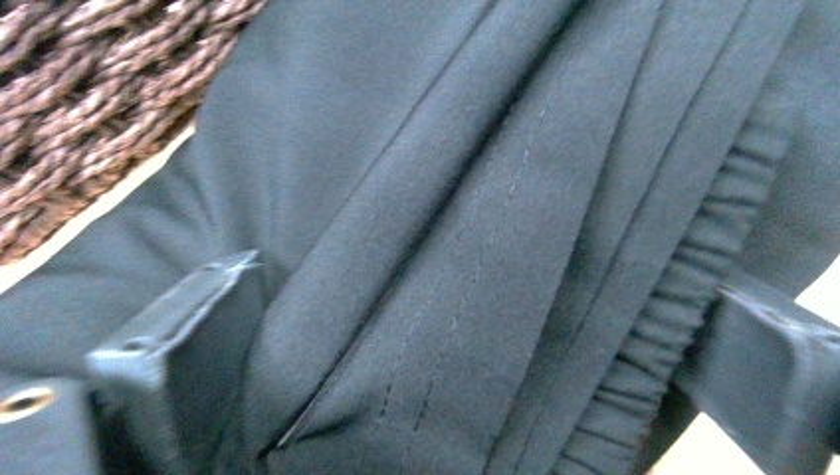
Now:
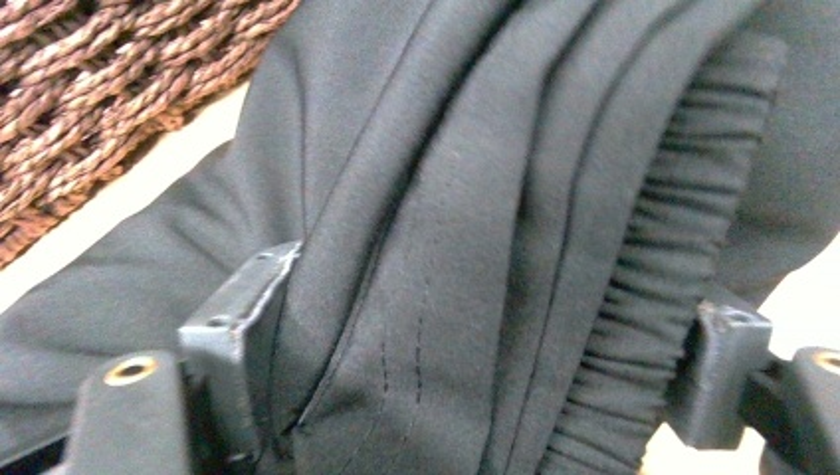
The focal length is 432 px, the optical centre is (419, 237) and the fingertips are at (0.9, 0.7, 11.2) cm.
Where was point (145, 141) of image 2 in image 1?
[184, 115]
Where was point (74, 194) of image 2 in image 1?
[107, 174]
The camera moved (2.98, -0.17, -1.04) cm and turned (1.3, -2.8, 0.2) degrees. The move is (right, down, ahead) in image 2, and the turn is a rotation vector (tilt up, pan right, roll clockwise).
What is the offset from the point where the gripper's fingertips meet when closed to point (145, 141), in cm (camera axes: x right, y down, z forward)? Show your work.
In image 1: (184, 115)
Lens distortion: small
With the camera's turn undone = (184, 115) rotated by (-1.3, 2.8, -0.2) degrees = (212, 129)
Parallax in x = 212 - 145 = 67 px
Pixels from centre = 212 - 419 = -207 px
Depth = (focal length * move right - pixels from centre * move ahead) / parallax = (432 * 2.98 - (-207) * (-1.04)) / 67 = (1287.36 - 215.28) / 67 = 1072.08 / 67 = 16.0 cm
Right of the camera = (x - centre x) * depth / focal length = (145 - 419) * 16.0 / 432 = -10.1 cm
Down from the camera = (y - centre y) * depth / focal length = (141 - 237) * 16.0 / 432 = -3.6 cm
Offset = (right, down, depth) - fingertips = (-10.1, -3.6, 16.0) - (0.9, 0.7, 11.2) = (-11.0, -4.3, 4.8) cm
If I closed now, would that point be between the fingertips? no
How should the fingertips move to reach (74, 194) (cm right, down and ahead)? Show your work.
In image 1: (107, 174)
Lens distortion: small
With the camera's turn undone = (107, 174) rotated by (-1.3, 2.8, -0.2) degrees = (139, 187)
Parallax in x = 139 - 74 = 65 px
Pixels from centre = 139 - 419 = -280 px
Depth = (focal length * move right - pixels from centre * move ahead) / parallax = (432 * 2.98 - (-280) * (-1.04)) / 65 = (1287.36 - 291.2) / 65 = 996.16 / 65 = 15.3 cm
Right of the camera = (x - centre x) * depth / focal length = (74 - 419) * 15.3 / 432 = -12.2 cm
Down from the camera = (y - centre y) * depth / focal length = (194 - 237) * 15.3 / 432 = -1.5 cm
Offset = (right, down, depth) - fingertips = (-12.2, -1.5, 15.3) - (0.9, 0.7, 11.2) = (-13.1, -2.2, 4.1) cm
If I closed now, would that point be between the fingertips? no
